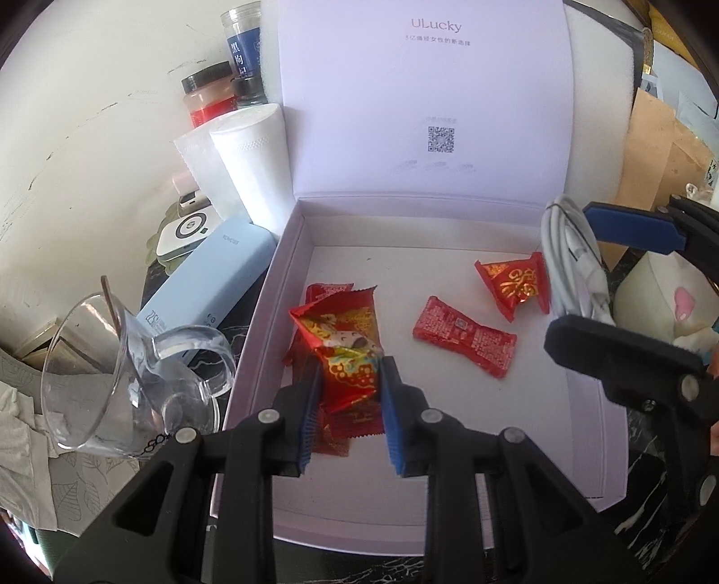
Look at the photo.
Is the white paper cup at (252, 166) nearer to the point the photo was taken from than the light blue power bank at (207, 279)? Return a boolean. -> True
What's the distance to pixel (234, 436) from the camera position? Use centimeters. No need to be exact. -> Roughly 6 cm.
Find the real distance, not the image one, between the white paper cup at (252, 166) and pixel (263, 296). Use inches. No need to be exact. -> Roughly 4 in.
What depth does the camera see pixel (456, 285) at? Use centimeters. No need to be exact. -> Roughly 21 cm.
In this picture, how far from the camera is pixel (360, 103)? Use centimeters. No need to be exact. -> Roughly 16 cm.
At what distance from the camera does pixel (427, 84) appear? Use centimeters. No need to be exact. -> Roughly 14 cm.
